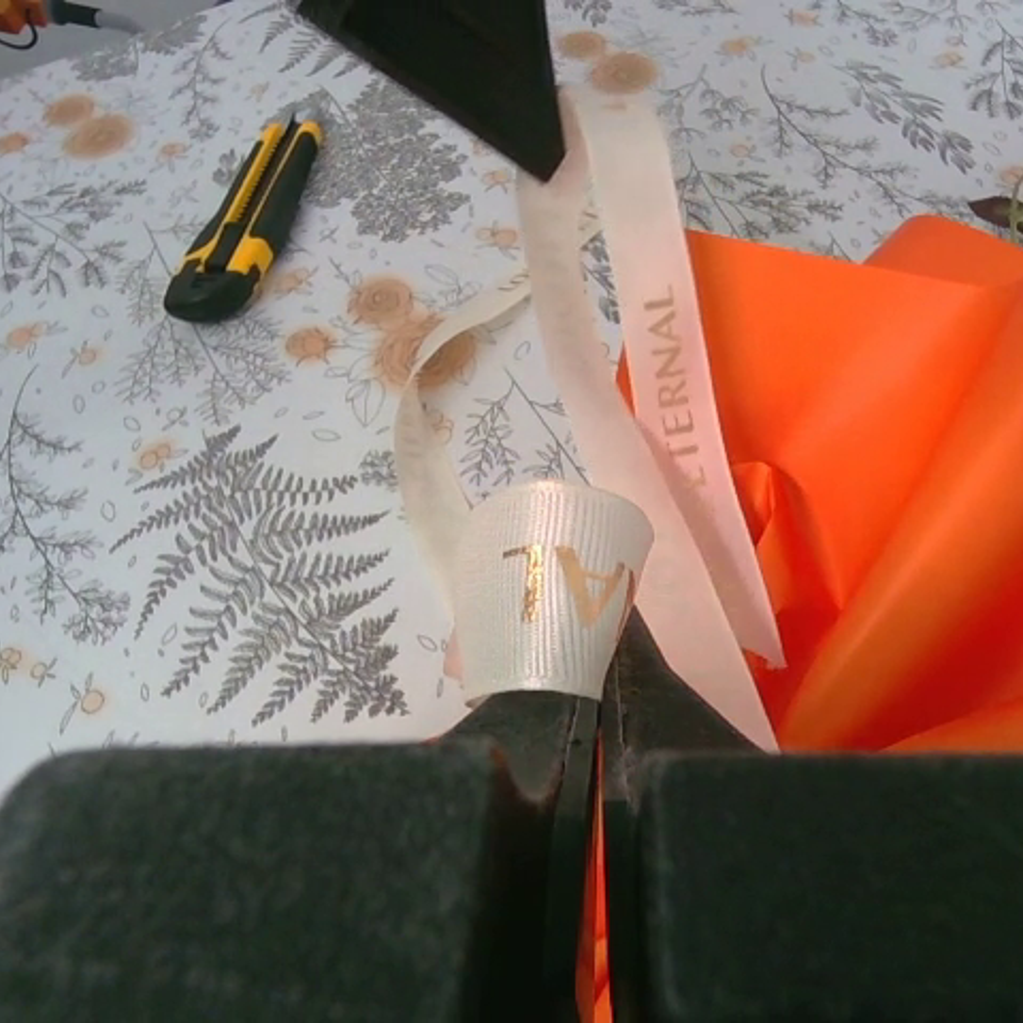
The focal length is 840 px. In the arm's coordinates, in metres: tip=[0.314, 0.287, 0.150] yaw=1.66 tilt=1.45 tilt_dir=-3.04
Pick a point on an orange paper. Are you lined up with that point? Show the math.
Orange paper: pixel (1009, 459)
Going straight down, the gripper lands at: (640, 809)
Error right in the picture ≈ 0.095 m
Error up in the picture ≈ 0.056 m
Picture right, in the arm's axes = (cos(yaw), sin(yaw)) = (cos(1.66), sin(1.66)) = (-0.089, 0.996)
Picture up, in the arm's axes = (-sin(yaw), cos(yaw)) = (-0.996, -0.089)
Move = error right × picture right + error up × picture up = 0.095 × (-0.089, 0.996) + 0.056 × (-0.996, -0.089) = (-0.064, 0.090) m
Goal = tip + move = (0.314, 0.287) + (-0.064, 0.090) = (0.250, 0.377) m
Length of the move = √((-0.064)² + 0.090²) = 0.110 m
Lined up (within 0.02 m)? 0.110 ≥ 0.02, so no
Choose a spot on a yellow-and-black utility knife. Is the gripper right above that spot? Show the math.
Yellow-and-black utility knife: pixel (237, 246)
Going straight down, the gripper lands at: (640, 809)
Error right in the picture ≈ -0.186 m
Error up in the picture ≈ 0.255 m
Picture right, in the arm's axes = (cos(yaw), sin(yaw)) = (cos(1.66), sin(1.66)) = (-0.089, 0.996)
Picture up, in the arm's axes = (-sin(yaw), cos(yaw)) = (-0.996, -0.089)
Move = error right × picture right + error up × picture up = -0.186 × (-0.089, 0.996) + 0.255 × (-0.996, -0.089) = (-0.237, -0.208) m
Goal = tip + move = (0.314, 0.287) + (-0.237, -0.208) = (0.077, 0.079) m
Length of the move = √((-0.237)² + (-0.208)²) = 0.315 m
Lined up (within 0.02 m)? 0.315 ≥ 0.02, so no
